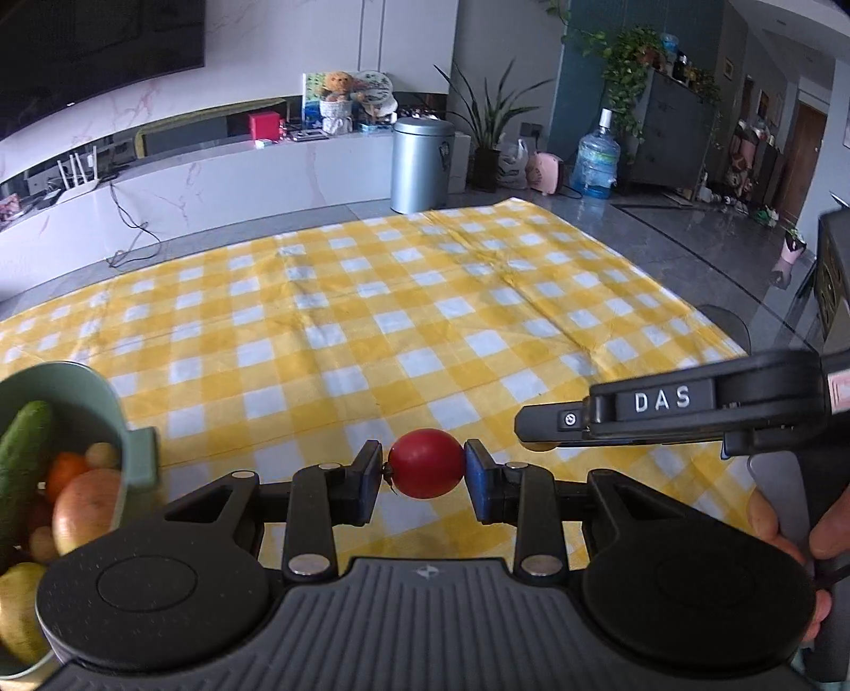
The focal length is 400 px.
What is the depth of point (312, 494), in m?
0.086
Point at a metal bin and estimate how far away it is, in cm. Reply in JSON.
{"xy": [422, 157], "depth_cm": 143.3}
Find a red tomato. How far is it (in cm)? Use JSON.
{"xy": [425, 462], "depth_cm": 14.3}
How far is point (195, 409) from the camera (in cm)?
25.7
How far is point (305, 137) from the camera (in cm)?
144.0
